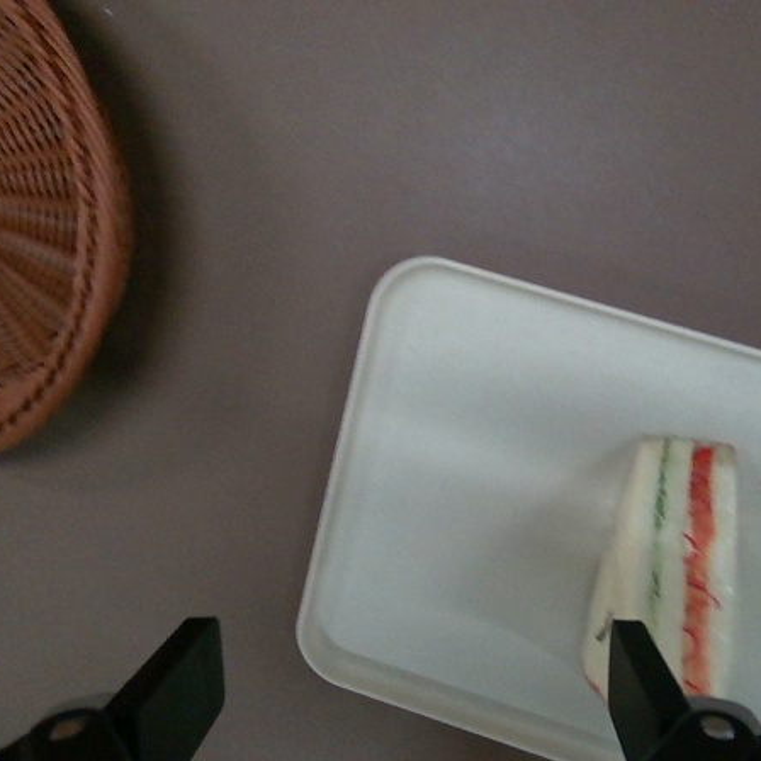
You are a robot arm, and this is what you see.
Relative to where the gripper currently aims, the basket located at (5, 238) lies 0.25 m left and 0.12 m up.
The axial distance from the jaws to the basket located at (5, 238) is 0.23 m.
